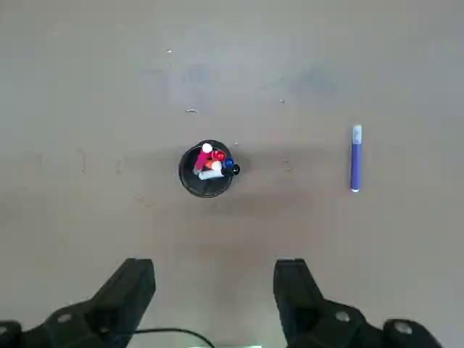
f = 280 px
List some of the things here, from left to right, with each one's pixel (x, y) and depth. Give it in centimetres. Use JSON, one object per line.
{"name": "pink marker", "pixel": [206, 148], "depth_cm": 42.7}
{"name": "red marker", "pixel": [219, 155], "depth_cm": 41.9}
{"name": "blue marker", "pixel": [228, 163], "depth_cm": 41.7}
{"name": "blue marker", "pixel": [356, 164], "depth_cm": 55.1}

